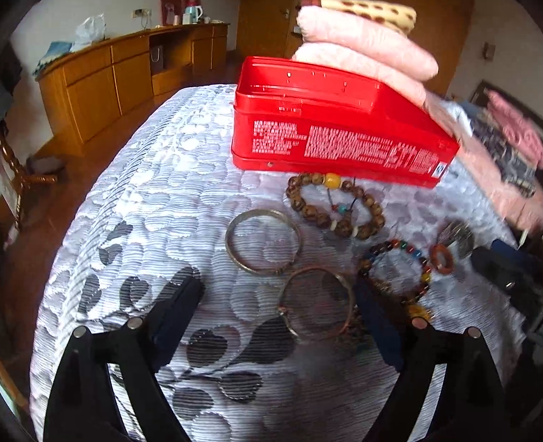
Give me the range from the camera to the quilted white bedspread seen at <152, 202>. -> 15 centimeters
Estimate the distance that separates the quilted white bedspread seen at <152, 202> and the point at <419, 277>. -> 22 centimeters
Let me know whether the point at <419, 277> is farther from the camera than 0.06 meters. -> yes
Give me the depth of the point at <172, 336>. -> 7 centimeters
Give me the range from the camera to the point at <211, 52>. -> 186 centimeters
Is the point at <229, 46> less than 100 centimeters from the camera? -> no
